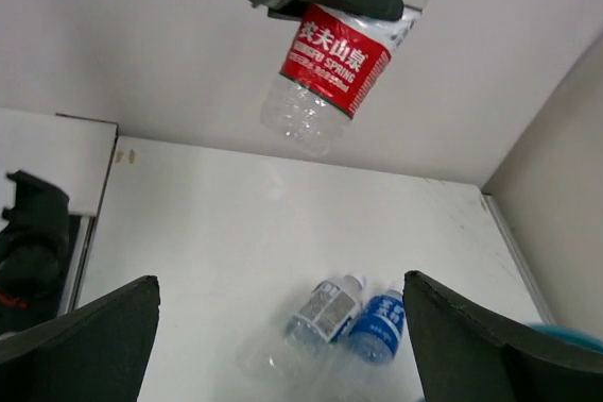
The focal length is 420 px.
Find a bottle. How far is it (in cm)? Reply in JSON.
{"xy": [290, 355], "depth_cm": 53.0}
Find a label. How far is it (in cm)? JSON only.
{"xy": [382, 320], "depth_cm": 52.5}
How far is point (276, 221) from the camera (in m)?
0.661
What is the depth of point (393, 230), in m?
0.717
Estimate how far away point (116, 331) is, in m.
0.113
